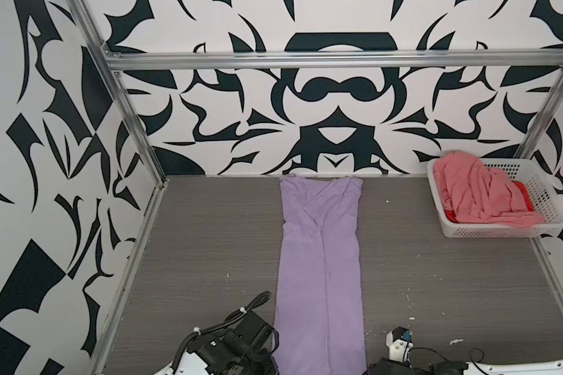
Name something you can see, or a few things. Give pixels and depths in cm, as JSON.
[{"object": "white plastic laundry basket", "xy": [545, 200], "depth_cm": 107.7}, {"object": "red t-shirt", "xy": [528, 201], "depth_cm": 109.3}]
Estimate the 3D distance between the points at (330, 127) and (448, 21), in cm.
41.5
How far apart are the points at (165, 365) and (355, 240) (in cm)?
62.7
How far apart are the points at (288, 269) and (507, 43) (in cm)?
81.5
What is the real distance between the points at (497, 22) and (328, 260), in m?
0.732
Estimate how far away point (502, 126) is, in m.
1.135
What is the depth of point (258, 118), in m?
1.117
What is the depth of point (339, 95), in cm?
105.8
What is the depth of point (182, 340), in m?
0.599
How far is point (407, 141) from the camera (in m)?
1.184
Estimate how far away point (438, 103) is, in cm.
107.8
